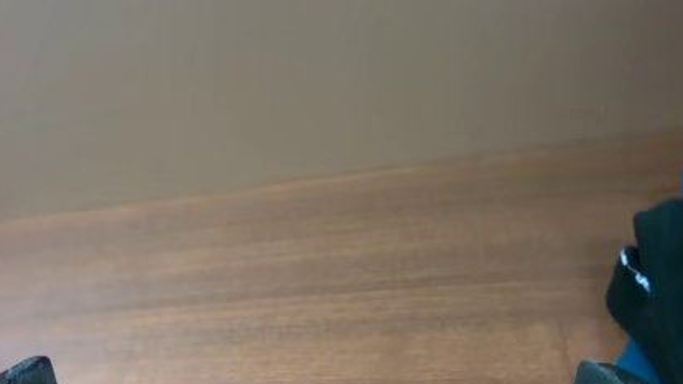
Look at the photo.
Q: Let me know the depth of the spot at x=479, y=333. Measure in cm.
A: approx. 36.0 centimetres
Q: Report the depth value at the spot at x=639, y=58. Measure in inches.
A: approx. 21.5 inches
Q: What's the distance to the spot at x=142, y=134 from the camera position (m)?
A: approx. 0.639 metres
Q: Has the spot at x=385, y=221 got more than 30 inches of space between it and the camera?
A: no
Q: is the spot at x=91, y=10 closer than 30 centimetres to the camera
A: no
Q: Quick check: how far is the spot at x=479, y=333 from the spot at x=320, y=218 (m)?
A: approx. 0.228 metres
